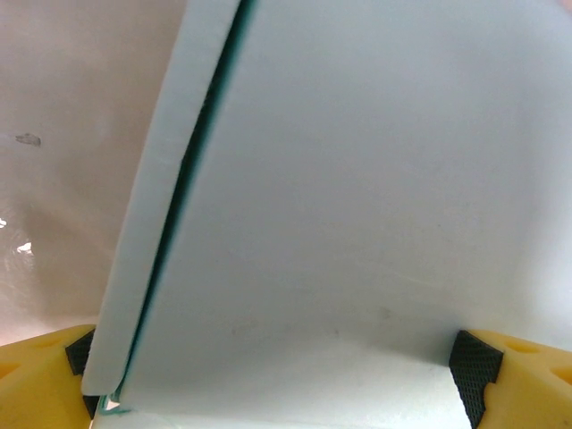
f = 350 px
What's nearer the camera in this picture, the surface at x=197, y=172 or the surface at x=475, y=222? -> The surface at x=197, y=172.
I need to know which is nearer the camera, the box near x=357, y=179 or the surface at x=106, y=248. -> The box near x=357, y=179.
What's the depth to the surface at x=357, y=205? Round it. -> 8 centimeters.
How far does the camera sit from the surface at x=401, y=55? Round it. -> 7 centimeters.
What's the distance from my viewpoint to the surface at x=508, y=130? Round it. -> 9 centimeters.
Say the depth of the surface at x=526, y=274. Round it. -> 9 centimeters.
